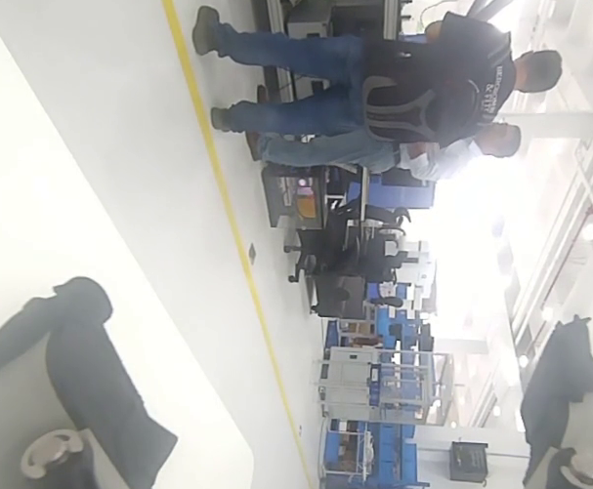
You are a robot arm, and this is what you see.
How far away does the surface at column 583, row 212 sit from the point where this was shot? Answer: 575.7 cm
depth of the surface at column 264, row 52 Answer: 233.4 cm
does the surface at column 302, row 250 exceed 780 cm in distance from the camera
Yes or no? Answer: no
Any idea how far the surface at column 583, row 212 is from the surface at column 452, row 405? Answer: 325.7 cm
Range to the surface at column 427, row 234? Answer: 545.1 cm
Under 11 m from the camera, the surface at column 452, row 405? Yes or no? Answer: yes
